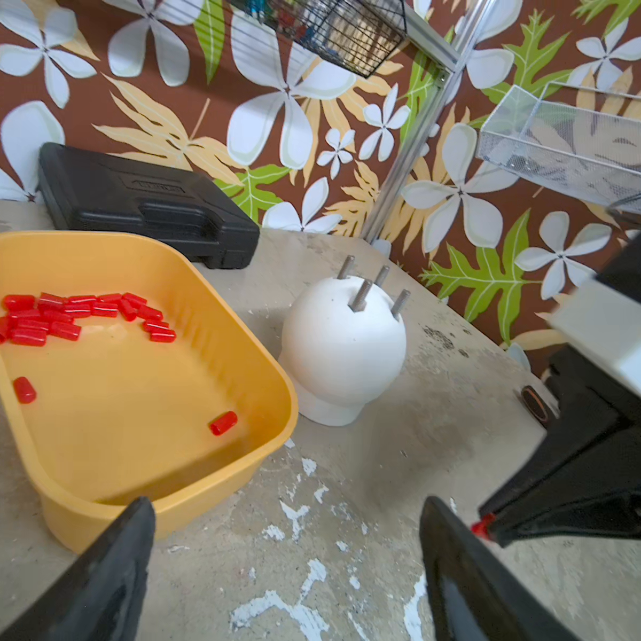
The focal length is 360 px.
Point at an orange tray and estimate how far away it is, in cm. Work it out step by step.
Position in the image: (115, 439)
Edges: (5, 410), (246, 328)
Apparent span = √((246 - 5)² + (410 - 328)²) = 255 px
Physical span ≈ 16.0 cm
Depth = focal length · physical span / apparent span = 360 · 16.0 / 255 = 22.6 cm
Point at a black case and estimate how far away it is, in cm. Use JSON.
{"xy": [104, 192], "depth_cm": 39.1}
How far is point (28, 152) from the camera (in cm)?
44.9
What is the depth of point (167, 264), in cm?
35.0
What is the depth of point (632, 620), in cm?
30.5
